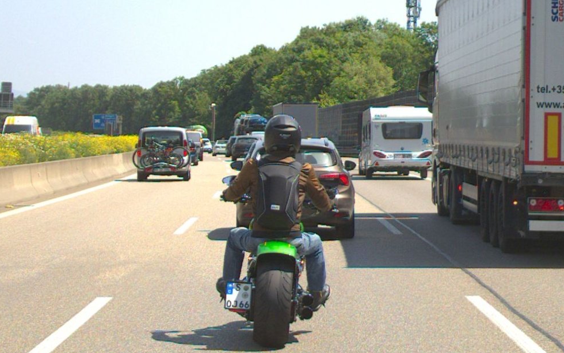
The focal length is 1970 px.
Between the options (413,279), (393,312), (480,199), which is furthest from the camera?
(480,199)

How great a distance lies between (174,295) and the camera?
1886 centimetres

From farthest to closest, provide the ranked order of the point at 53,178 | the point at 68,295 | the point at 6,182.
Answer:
the point at 53,178 > the point at 6,182 > the point at 68,295

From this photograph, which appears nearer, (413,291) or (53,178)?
(413,291)

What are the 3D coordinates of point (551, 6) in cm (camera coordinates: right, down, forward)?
(311, -195, 2261)

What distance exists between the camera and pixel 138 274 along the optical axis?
21426 millimetres

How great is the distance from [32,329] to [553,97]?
8.73 m

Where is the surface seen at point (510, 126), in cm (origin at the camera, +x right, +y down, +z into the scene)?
(305, -66, 2625)

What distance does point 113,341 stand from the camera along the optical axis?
48.1 feet

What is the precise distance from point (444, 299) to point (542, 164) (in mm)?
4347

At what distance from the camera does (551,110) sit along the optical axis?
2235 cm

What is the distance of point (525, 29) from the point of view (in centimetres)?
2483

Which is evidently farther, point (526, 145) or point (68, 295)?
point (526, 145)

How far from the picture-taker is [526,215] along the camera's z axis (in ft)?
81.6

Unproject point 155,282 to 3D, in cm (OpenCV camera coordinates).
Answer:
(-131, 109, 2052)

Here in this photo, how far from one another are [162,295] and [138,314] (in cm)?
222

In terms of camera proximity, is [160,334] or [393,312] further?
[393,312]

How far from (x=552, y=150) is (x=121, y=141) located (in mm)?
53257

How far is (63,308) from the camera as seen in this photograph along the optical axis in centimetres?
1744

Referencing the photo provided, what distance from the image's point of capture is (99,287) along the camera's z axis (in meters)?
19.6

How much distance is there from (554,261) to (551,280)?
2.43m

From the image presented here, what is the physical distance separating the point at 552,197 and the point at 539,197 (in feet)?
1.32

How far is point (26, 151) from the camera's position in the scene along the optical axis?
46.3 meters
